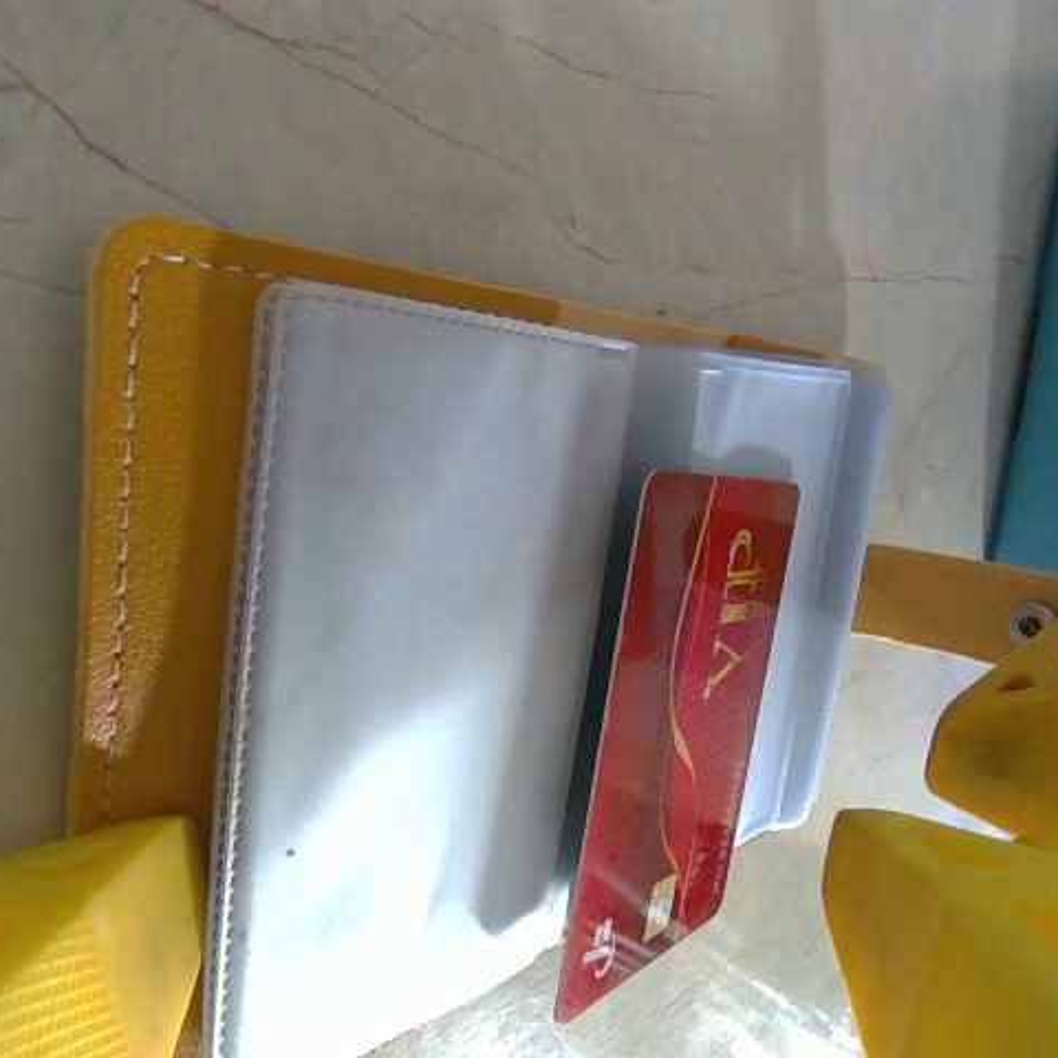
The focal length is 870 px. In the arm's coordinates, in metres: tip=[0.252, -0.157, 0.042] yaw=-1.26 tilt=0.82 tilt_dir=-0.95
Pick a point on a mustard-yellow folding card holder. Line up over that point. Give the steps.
Mustard-yellow folding card holder: pixel (164, 508)
Spot straight below the gripper: (404, 798)
Gap right in the picture ≈ -0.024 m
Gap up in the picture ≈ 0.039 m
Picture right, in the arm's axes = (cos(yaw), sin(yaw)) = (cos(-1.26), sin(-1.26)) = (0.306, -0.952)
Picture up, in the arm's axes = (-sin(yaw), cos(yaw)) = (0.952, 0.306)
Move = gap right × picture right + gap up × picture up = -0.024 × (0.306, -0.952) + 0.039 × (0.952, 0.306) = (0.030, 0.035) m
Target = tip + move = (0.252, -0.157) + (0.030, 0.035) = (0.282, -0.122) m
Distance to move = √(0.030² + 0.035²) = 0.046 m
Lined up before the move (within 0.02 m)? 0.046 ≥ 0.02, so no
